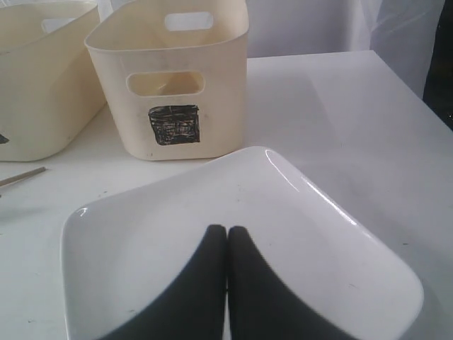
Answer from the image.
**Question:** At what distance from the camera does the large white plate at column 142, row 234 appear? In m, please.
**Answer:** Looking through the camera, the large white plate at column 142, row 234 is about 0.33 m away.

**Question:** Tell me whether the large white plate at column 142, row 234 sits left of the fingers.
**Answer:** yes

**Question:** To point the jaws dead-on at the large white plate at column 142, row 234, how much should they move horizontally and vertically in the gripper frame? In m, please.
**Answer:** In the tool frame, pointing the fingers straight at the large white plate at column 142, row 234 calls for a shift of 0.08 m left and 0.11 m down.

